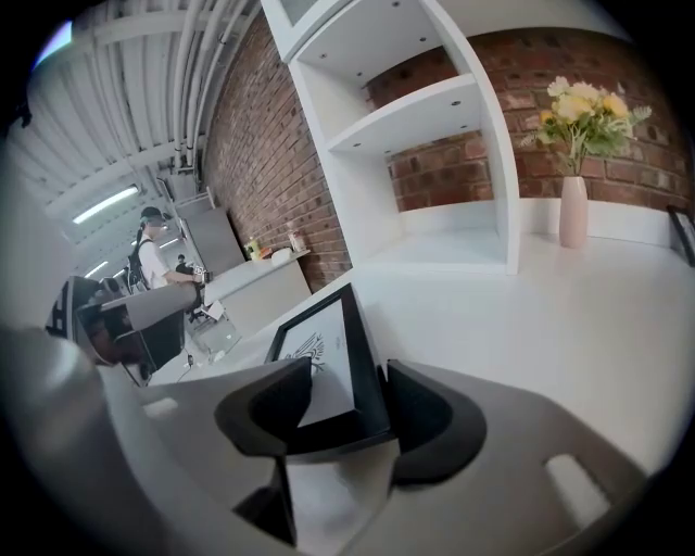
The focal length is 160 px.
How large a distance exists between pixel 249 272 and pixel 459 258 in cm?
104.2

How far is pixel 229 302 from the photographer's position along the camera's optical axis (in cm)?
63.5

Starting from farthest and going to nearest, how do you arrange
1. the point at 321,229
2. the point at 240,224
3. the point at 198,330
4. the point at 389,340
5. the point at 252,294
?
the point at 198,330 → the point at 240,224 → the point at 321,229 → the point at 252,294 → the point at 389,340

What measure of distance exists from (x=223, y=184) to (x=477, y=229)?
234.8 centimetres

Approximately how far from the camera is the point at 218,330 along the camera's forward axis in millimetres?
1784

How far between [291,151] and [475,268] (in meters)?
0.915

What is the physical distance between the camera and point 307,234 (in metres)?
0.916

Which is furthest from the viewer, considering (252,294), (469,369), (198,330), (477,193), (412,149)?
(198,330)

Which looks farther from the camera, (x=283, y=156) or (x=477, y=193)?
(x=283, y=156)

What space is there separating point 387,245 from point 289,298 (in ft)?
2.134

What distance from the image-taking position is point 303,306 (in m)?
0.263

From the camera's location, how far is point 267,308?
0.770 metres

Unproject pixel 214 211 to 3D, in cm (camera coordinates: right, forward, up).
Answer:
(-158.9, 156.1, 78.7)

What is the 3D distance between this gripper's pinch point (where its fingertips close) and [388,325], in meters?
0.085

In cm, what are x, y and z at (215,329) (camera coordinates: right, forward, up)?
(-180.8, 183.2, -72.0)

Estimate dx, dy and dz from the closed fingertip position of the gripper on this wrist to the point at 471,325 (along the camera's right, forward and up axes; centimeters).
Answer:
(12.5, 2.4, 0.7)

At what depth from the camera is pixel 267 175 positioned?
897 millimetres

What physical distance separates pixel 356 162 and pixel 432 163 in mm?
250

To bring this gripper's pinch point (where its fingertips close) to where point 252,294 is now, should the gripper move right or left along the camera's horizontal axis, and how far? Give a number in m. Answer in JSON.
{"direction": "left", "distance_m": 0.444}

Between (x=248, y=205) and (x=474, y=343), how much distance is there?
5.529ft

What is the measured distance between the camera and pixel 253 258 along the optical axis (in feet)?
4.850

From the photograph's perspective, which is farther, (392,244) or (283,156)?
(283,156)

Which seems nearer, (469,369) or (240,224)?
(469,369)

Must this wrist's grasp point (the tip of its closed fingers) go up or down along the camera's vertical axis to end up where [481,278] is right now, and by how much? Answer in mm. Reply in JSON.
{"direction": "up", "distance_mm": 51}

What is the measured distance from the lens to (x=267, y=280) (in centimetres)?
76.5

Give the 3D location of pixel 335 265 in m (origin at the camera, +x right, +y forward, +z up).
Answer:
(-0.069, 0.891, 0.063)

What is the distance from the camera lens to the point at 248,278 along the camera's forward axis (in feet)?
2.456
